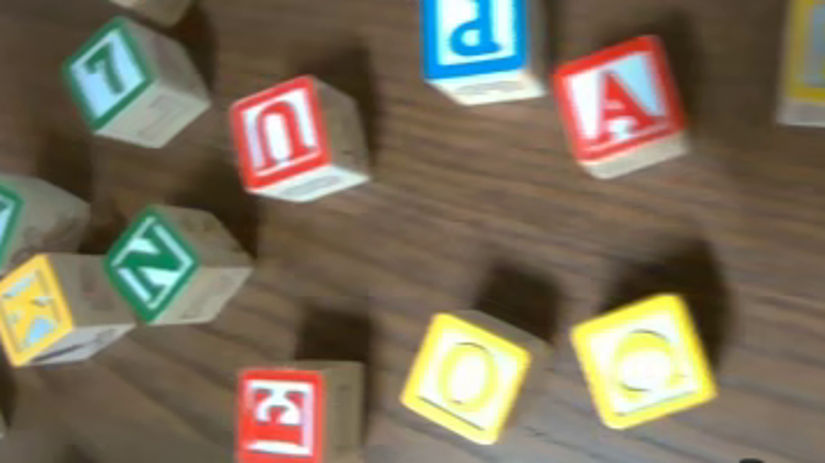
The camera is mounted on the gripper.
[request] Tell me the distance from the viewpoint to the red-framed cube at [617, 84].
[reply] The depth is 20.5 cm.
[request] width of the yellow block at [638, 346]?
[reply] Somewhere near 3.1 cm.
